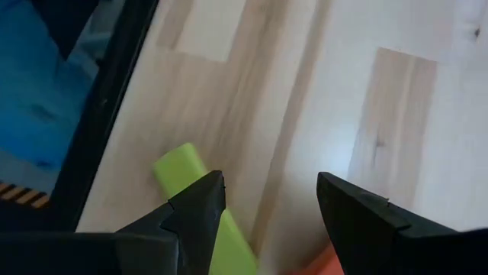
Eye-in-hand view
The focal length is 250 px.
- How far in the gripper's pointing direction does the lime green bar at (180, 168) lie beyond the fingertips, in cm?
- 1.9 centimetres
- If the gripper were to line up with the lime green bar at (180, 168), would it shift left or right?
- left
